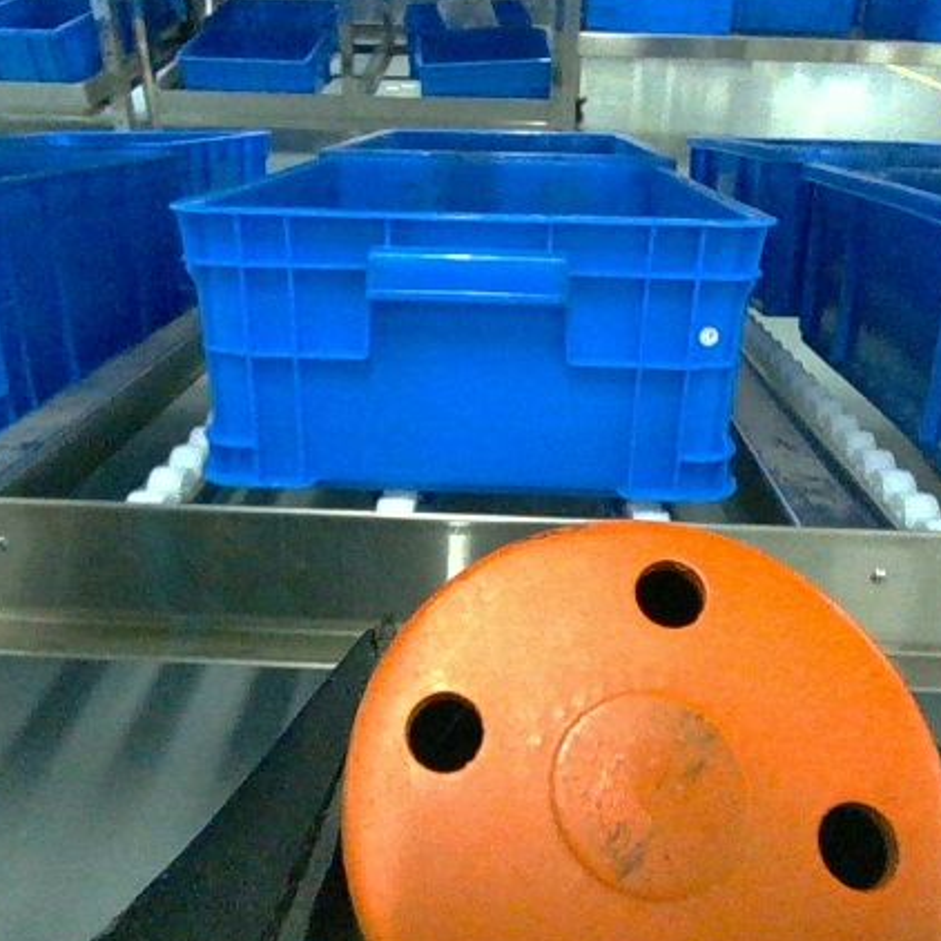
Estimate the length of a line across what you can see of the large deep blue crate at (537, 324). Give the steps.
Actual size ≈ 29.0 cm
Edge pixels: (202, 313), (739, 332)
Size in pixels = sqrt((739 - 202)^2 + (332 - 313)^2) = 537 px
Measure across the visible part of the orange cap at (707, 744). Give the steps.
Actual size ≈ 4.4 cm
Edge pixels: (351, 744), (933, 744)
Size in pixels = 933 - 351 = 582 px
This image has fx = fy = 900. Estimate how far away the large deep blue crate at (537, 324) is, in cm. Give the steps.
Distance = focal length * actual size / size in pixels = 900 * 29.0 / 537 = 48.6 cm
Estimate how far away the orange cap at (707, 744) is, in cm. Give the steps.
Distance = focal length * actual size / size in pixels = 900 * 4.4 / 582 = 6.8 cm
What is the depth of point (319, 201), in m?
0.777
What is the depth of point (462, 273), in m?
0.456
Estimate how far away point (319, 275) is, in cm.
46.8
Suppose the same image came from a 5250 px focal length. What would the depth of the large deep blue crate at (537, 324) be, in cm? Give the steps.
Distance = focal length * actual size / size in pixels = 5250 * 29.0 / 537 = 283.5 cm
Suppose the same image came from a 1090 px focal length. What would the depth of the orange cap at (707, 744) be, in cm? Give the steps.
Distance = focal length * actual size / size in pixels = 1090 * 4.4 / 582 = 8.2 cm
